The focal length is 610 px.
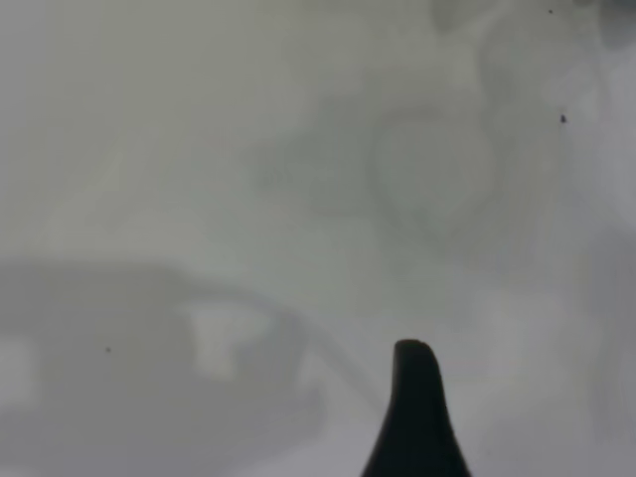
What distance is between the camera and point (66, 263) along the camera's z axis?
0.272 metres

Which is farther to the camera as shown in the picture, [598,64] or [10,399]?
[598,64]

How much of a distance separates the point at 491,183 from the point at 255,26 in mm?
155

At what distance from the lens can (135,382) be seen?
0.277 m

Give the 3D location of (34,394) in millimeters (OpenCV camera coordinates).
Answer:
(-125, 64, 264)

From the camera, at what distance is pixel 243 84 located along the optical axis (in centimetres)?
30.5

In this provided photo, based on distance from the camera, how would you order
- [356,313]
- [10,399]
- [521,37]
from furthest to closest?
1. [521,37]
2. [356,313]
3. [10,399]

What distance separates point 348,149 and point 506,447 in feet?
0.610

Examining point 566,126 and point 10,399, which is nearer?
point 10,399

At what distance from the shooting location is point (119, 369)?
275mm

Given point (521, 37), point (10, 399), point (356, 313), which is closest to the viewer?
point (10, 399)

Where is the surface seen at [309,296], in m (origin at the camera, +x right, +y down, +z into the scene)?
(-0.008, 0.026, 0.307)

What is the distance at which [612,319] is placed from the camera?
37.0cm

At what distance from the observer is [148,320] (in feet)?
0.921

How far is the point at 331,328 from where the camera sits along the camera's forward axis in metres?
0.309

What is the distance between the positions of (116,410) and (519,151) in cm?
25.7

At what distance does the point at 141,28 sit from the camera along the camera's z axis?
0.291m

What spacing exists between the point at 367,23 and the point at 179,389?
0.213 meters

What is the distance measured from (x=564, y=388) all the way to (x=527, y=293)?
6.0cm

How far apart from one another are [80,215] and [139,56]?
0.080 m

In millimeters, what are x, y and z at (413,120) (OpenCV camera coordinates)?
(49, -69, 335)

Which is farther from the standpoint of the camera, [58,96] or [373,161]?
[373,161]

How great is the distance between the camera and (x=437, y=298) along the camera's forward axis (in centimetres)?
33.0
